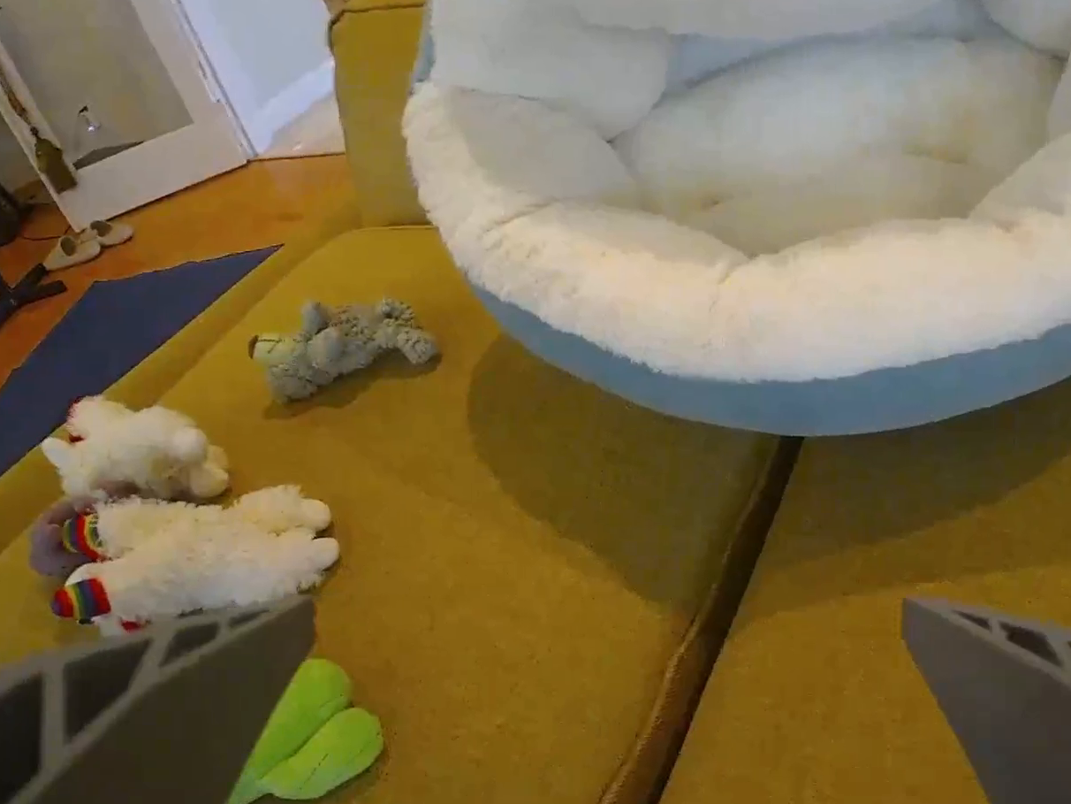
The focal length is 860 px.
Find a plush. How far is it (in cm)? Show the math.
Location: (336, 340)
Endpoints: (261, 362), (415, 320)
Apparent size = sqrt((415 - 261)^2 + (362 - 320)^2) = 160 px
Physical size: about 12.2 cm
Depth = focal length * physical size / apparent size = 860 * 12.2 / 160 = 65.6 cm
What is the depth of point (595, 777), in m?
0.416
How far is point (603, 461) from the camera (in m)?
0.545
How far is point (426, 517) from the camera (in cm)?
53.7
